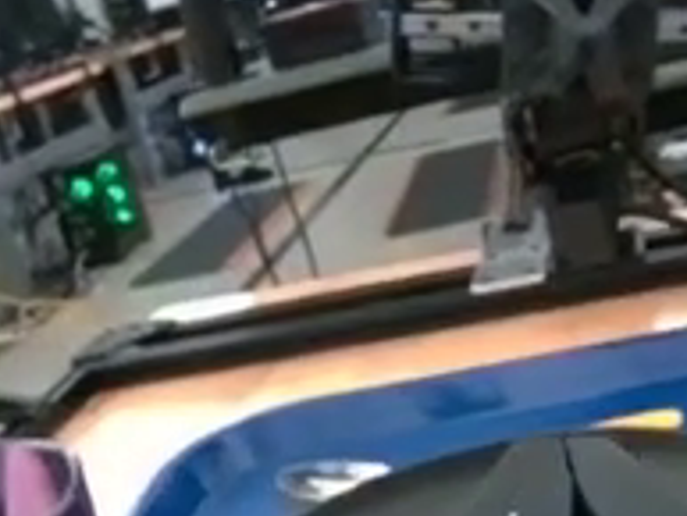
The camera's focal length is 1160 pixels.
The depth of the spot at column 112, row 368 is 84.7 centimetres.
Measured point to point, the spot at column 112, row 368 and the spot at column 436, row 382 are 30.4 centimetres apart.
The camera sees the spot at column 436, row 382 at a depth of 63.2 centimetres.
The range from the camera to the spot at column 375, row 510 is 47.6 centimetres.
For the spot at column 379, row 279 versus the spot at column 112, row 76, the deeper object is the spot at column 112, row 76.
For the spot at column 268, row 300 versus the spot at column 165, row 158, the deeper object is the spot at column 165, row 158.
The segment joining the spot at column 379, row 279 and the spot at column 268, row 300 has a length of 9.1 centimetres.
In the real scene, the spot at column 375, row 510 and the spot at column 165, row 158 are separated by 614.2 centimetres, point to point.
